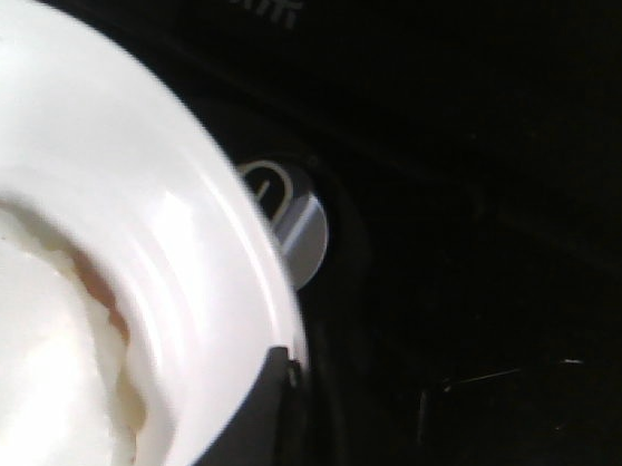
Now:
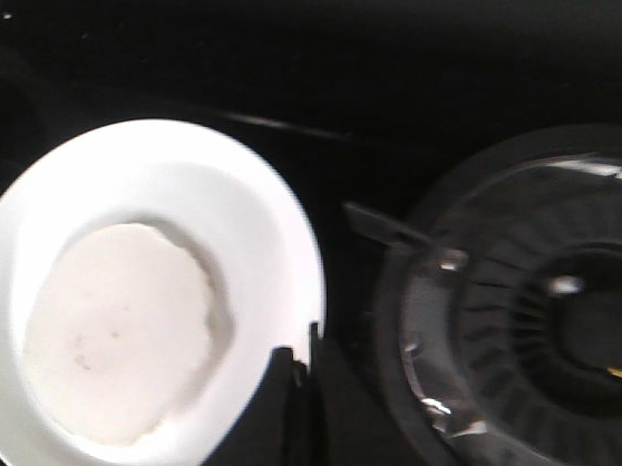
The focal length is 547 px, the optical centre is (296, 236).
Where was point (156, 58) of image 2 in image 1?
out of view
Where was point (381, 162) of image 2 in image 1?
out of view
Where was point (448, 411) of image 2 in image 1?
out of view
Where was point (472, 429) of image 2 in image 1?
out of view
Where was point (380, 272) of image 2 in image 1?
out of view
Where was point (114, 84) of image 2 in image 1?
out of view
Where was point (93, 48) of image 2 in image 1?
out of view
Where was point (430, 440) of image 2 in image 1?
out of view
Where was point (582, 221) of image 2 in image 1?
out of view
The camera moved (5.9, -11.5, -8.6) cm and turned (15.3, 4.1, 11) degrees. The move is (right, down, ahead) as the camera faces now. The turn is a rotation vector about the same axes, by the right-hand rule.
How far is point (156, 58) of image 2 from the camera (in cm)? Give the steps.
In image 1: out of view, so can't triangulate
Depth ~ 30.7 cm
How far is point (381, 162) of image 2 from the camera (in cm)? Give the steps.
In image 1: out of view, so can't triangulate
Depth ~ 27.4 cm
